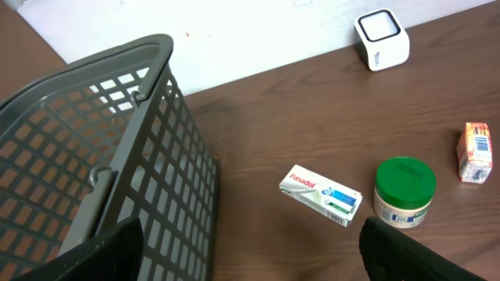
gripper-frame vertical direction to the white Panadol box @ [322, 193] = down
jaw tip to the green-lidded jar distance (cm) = 28.4
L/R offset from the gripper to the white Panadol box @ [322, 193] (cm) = right 10.9
